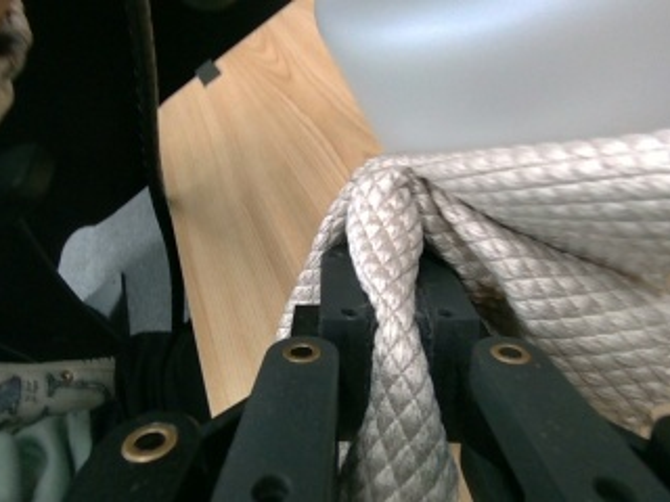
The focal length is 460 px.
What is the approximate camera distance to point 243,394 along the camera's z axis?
199mm

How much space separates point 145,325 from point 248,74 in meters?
1.06

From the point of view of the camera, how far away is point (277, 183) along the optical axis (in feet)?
0.93

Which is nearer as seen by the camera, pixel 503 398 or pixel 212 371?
pixel 503 398

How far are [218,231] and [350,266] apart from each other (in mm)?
206

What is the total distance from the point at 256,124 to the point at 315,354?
0.980ft

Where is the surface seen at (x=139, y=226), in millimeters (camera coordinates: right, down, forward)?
(-705, -87, 1641)

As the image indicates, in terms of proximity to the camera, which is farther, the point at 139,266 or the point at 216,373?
the point at 139,266

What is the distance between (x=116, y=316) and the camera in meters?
1.38

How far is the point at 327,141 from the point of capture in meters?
0.28

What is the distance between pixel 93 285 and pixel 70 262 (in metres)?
0.28

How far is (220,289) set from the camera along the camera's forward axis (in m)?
0.25

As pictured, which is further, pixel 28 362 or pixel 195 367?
pixel 28 362

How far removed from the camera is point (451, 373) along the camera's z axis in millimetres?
76

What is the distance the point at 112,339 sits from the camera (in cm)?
44.5

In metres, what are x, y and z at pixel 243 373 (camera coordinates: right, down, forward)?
(-0.041, 0.055, 0.206)

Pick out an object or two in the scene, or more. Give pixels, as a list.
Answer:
- quilted cloth (547, 239)

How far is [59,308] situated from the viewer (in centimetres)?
40.9
